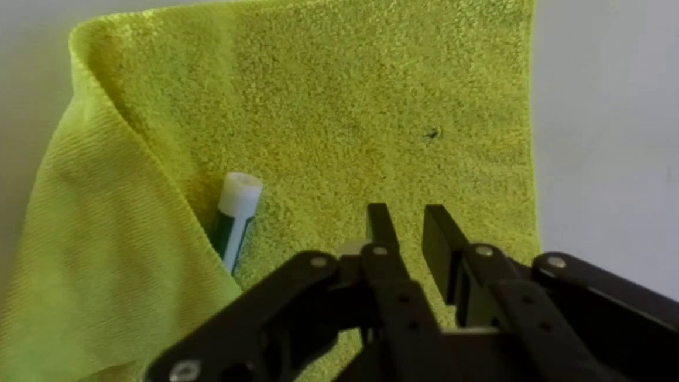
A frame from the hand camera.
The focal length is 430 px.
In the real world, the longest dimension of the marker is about 4.3 centimeters.
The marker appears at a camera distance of 20.6 centimeters.
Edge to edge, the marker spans 1.6 centimeters.
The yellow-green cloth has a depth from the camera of 21.3 centimeters.
